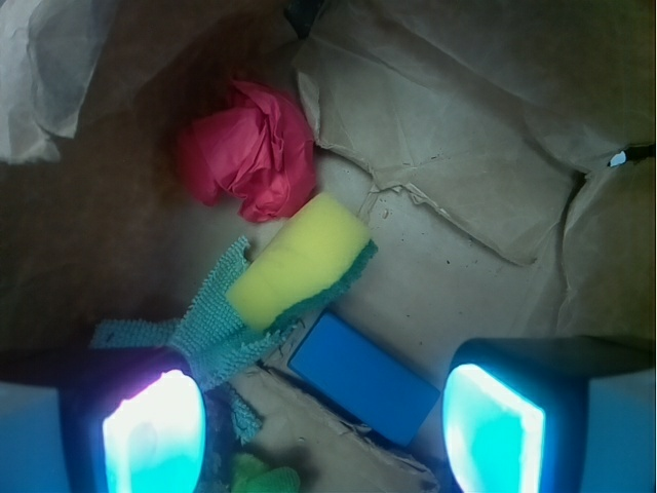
> Work out which of the crumpled red paper ball @ 250,151 and the brown paper bag walls @ 462,113 is closer to the camera.
The crumpled red paper ball
> Next: the lime-green plush toy @ 261,475 or the green sponge @ 302,261, which is closer to the camera?
The green sponge
> Please tell me the depth of the blue block @ 360,375 as seen from the camera. Use m.
Approximately 0.142 meters
> From this vantage point, how far off is the teal cloth @ 209,334 (m)?
Approximately 0.134 meters
